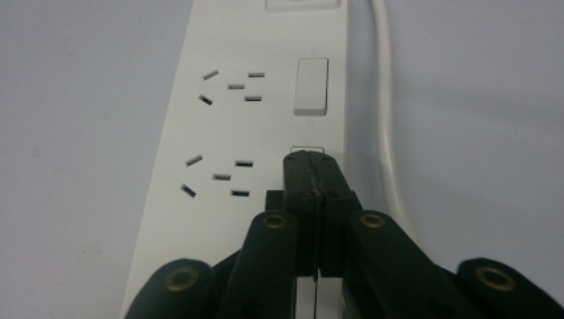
The depth of the spot at pixel 307,112 is 125mm.
The real-world distance between the spot at pixel 341,84 and the spot at pixel 307,112 is approximately 20mm.
The camera is separated from the spot at pixel 258,106 by 131mm.
In camera coordinates, the spot at pixel 398,229 has a depth of 67mm.
Looking through the camera, the spot at pixel 341,84 is about 128mm away.
The estimated depth of the spot at pixel 44,178 from the camera is 168mm.
The camera is separated from the spot at pixel 487,166 by 127mm.
